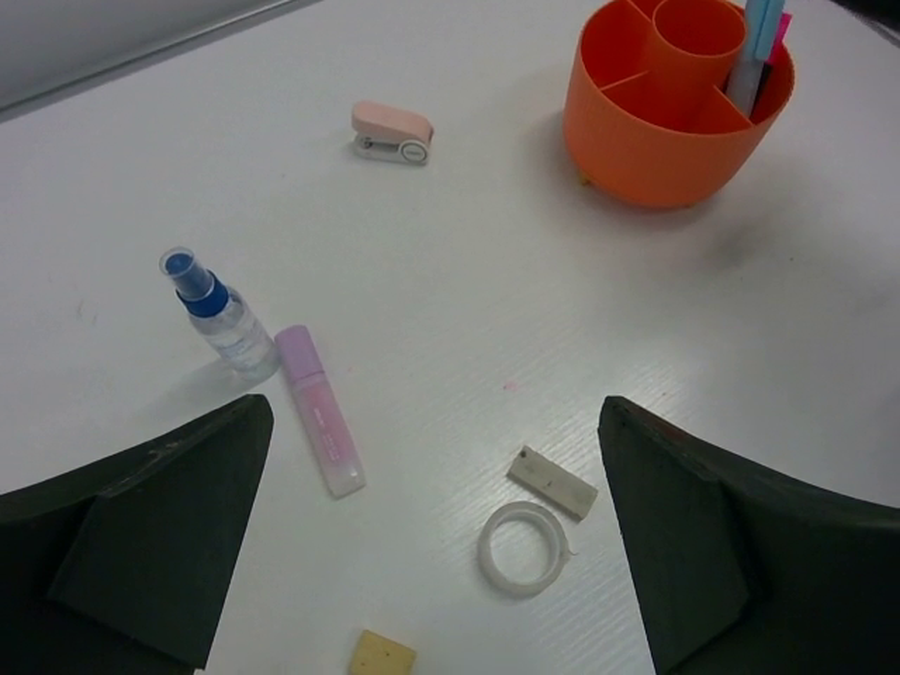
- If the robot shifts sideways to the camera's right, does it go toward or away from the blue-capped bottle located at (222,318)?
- Away from
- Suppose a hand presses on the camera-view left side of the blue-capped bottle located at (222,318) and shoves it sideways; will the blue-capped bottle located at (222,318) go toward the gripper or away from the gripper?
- Toward the gripper
